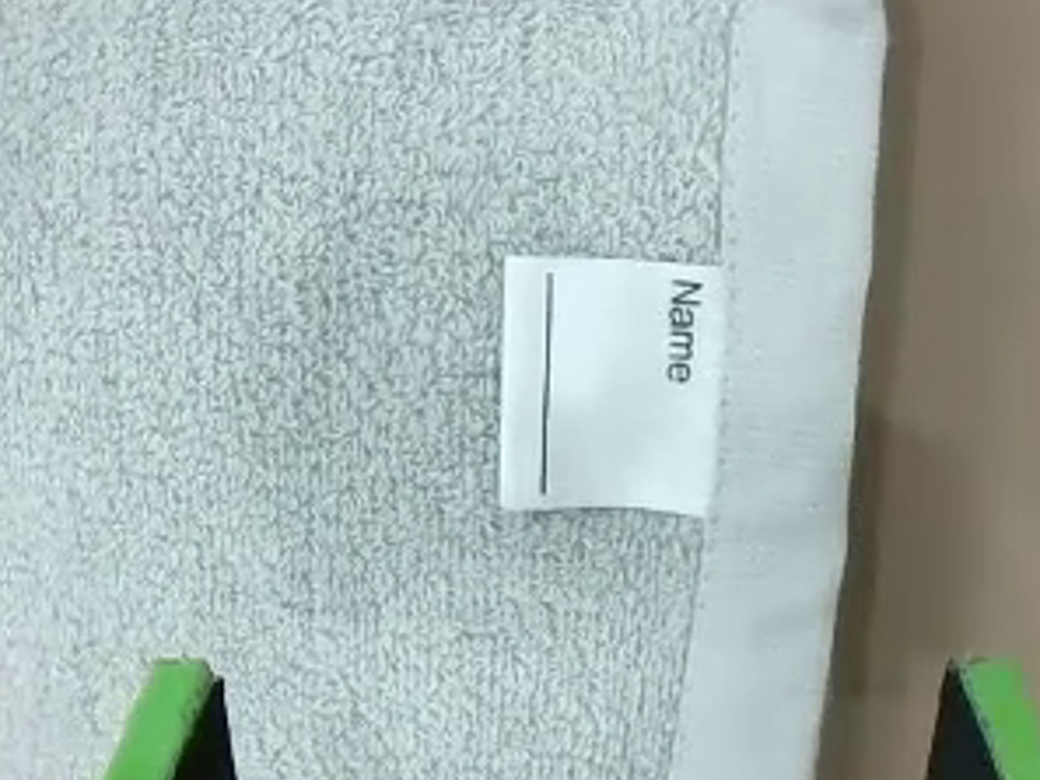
[INFO] estimated width of the small white tag seen at column 611, row 344: 0.027 m
[INFO] sensor-to-small white tag seen at column 611, row 344 distance: 0.156 m
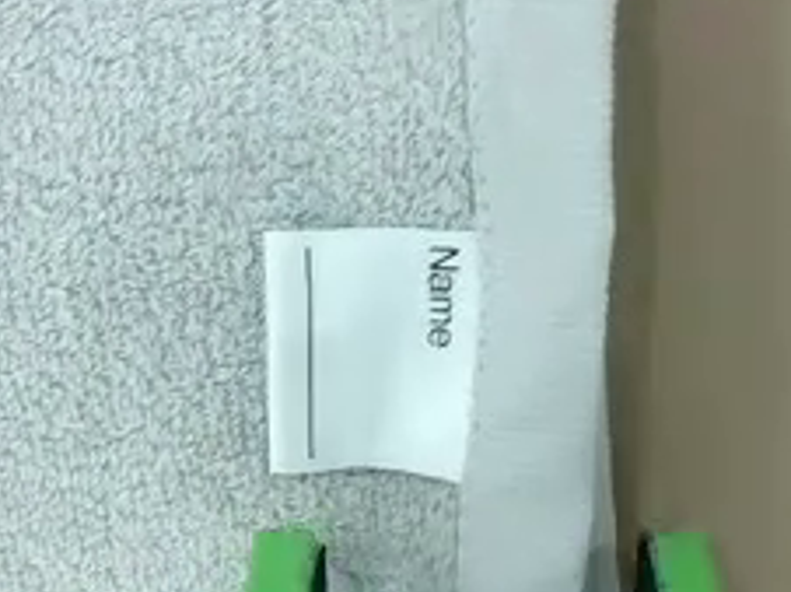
[INFO] sensor-to-small white tag seen at column 372, row 310 distance: 0.158 m
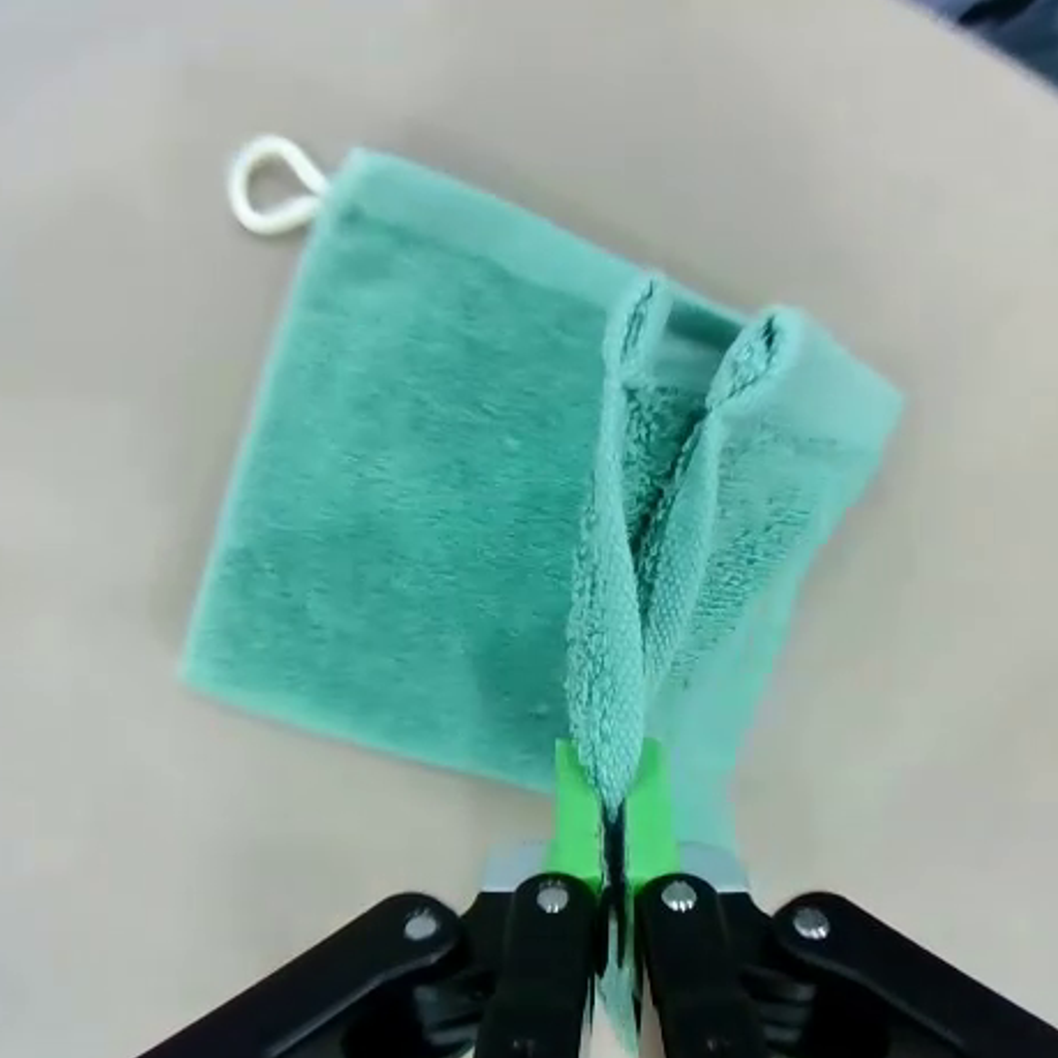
[INFO] sensor-to-sea green towel seen at column 538, row 487 distance: 0.258 m
